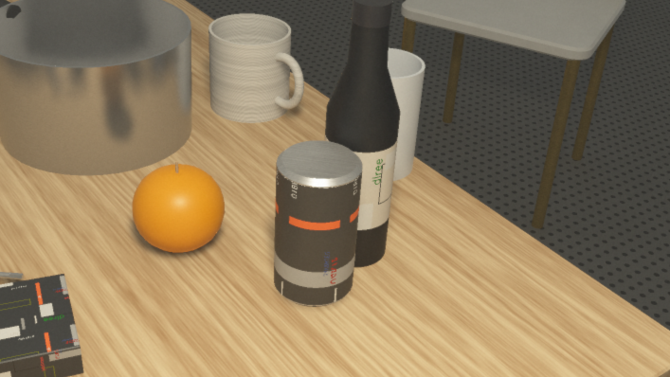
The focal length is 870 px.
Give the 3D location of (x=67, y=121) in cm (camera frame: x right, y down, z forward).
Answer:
(-24.8, -6.2, 82.0)

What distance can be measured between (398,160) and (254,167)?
0.479 ft

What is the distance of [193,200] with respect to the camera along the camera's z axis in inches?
28.30

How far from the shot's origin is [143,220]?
0.723 m

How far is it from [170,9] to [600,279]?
4.206 ft

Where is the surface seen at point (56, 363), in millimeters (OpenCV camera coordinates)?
(-195, 123, 616)

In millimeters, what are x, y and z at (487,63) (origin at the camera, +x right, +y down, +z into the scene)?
(501, -409, 2847)

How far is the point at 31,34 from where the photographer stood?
0.941m

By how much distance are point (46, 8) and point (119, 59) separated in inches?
3.71

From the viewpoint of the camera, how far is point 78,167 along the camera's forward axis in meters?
0.848

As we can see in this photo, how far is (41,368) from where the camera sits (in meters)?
0.614

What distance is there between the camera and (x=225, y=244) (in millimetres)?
771

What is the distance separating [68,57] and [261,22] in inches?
8.51

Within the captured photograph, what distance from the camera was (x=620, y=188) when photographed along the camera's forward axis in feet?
7.298

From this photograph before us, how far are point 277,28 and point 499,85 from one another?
1827mm

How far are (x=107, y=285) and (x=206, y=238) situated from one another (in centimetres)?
8.8

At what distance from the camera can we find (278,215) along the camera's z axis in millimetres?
677

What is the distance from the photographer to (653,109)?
2635mm
